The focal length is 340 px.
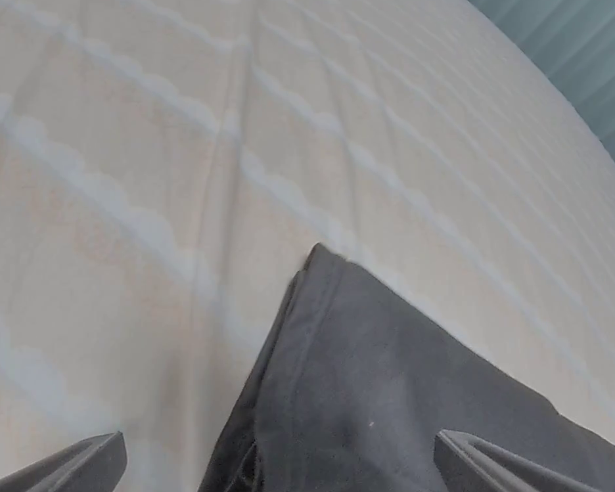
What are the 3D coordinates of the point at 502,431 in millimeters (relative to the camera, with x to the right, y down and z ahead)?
(123, 111, 178)

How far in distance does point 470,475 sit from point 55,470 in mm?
102

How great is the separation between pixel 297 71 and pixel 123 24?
132mm

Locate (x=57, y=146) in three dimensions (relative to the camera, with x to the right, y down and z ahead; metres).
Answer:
(-0.120, -0.051, 0.138)

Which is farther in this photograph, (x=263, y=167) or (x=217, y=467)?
(x=263, y=167)

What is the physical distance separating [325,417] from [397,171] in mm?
185

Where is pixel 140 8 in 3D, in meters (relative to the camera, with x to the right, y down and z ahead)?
(-0.121, -0.183, 0.212)

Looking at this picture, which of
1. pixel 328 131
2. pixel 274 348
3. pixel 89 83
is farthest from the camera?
pixel 328 131

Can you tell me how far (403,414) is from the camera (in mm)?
147

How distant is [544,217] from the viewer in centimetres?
36.1

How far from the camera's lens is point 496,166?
0.35 m

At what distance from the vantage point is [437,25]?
0.54m

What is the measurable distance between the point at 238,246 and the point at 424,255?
0.419 ft

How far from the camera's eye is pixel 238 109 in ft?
0.66

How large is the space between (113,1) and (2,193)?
0.19 meters

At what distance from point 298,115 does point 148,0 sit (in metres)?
0.16

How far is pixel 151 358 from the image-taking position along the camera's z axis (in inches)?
4.70

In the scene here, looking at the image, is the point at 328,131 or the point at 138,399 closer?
the point at 138,399

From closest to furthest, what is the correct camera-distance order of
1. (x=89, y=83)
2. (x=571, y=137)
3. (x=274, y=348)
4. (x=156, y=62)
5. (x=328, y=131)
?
(x=274, y=348) < (x=89, y=83) < (x=156, y=62) < (x=328, y=131) < (x=571, y=137)

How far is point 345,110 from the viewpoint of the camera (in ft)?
0.84

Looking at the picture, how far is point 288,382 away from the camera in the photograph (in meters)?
0.13

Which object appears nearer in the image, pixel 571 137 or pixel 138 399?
pixel 138 399

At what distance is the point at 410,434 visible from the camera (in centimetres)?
14.4
